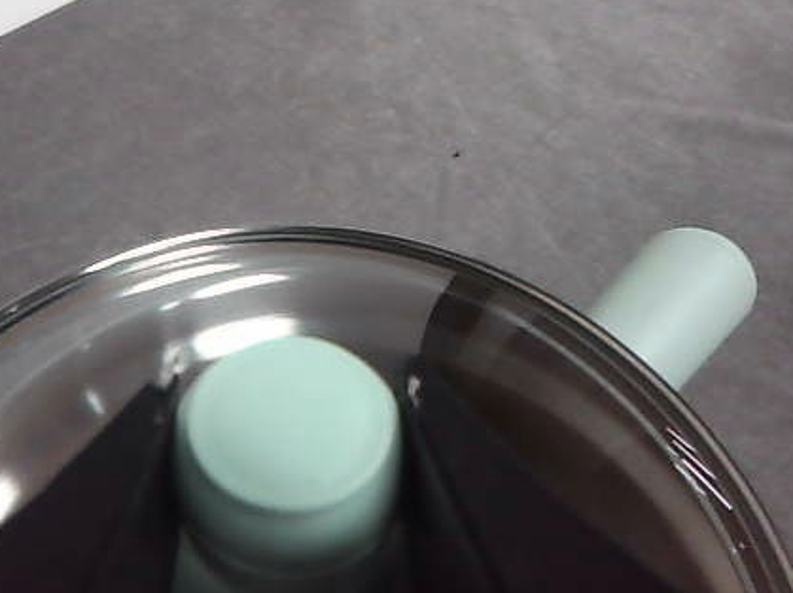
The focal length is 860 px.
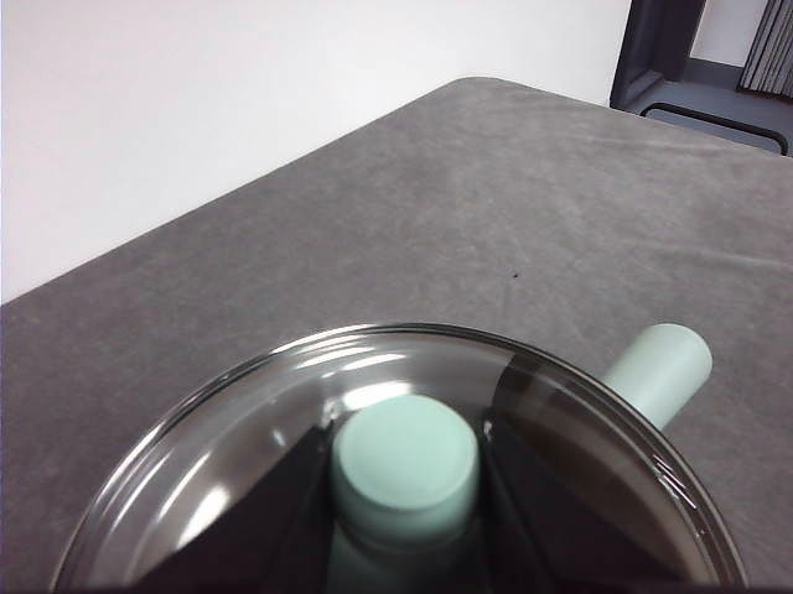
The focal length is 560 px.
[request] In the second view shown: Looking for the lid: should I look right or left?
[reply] left
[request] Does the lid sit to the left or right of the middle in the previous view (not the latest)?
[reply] left
